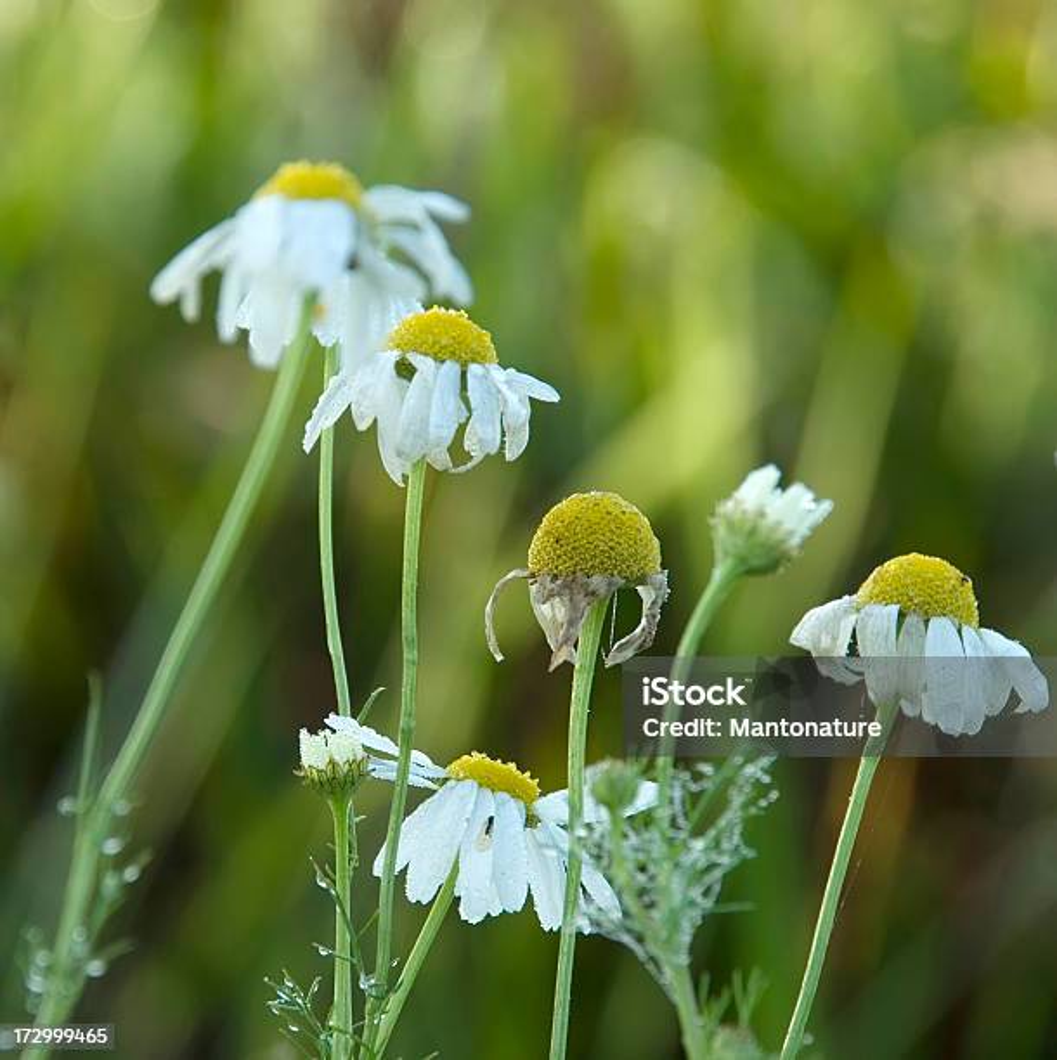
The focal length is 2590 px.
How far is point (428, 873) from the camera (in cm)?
22.9
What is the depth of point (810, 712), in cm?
23.1
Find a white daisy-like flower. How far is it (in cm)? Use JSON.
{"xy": [317, 255], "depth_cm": 20.1}
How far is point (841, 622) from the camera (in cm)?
23.0
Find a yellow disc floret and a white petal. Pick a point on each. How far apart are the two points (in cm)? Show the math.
Yellow disc floret: at (595, 539), depth ≈ 22.7 cm
White petal: at (477, 861), depth ≈ 22.6 cm
Offset in the image plane ≈ 3.0 cm
Depth offset = 22.7 - 22.6 = 0.1 cm
Distance = √(offset in the image plane² + depth offset²) = √(3.0² + 0.1²) = 3.0 cm
